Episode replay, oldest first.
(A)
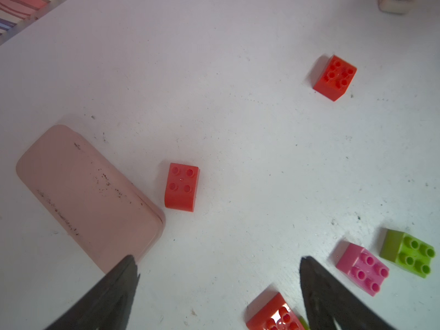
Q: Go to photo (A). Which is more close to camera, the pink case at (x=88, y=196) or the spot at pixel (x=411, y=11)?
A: pink case at (x=88, y=196)
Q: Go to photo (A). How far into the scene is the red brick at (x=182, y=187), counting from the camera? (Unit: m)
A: 0.198
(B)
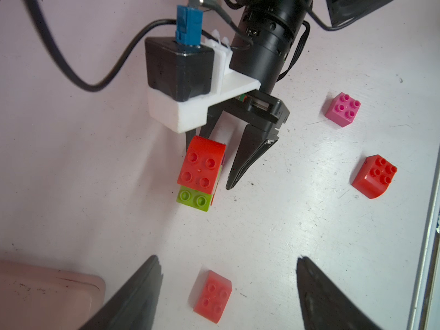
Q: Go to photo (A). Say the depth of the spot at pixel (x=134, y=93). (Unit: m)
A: 0.234
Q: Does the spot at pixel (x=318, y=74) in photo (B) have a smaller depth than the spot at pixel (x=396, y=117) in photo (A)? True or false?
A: False.
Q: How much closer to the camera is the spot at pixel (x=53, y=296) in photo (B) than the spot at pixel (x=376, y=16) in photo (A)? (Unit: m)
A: 0.045
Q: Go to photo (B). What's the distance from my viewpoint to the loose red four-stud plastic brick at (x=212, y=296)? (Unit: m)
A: 0.222
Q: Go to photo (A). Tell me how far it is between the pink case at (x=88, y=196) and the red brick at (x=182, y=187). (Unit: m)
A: 0.093
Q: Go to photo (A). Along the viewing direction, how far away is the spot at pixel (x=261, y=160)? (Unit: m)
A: 0.224
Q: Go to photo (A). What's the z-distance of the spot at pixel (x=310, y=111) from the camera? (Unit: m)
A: 0.234
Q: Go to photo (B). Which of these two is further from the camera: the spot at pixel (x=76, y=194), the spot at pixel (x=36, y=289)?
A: spot at pixel (x=76, y=194)
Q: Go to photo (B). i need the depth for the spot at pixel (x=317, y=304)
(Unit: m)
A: 0.075
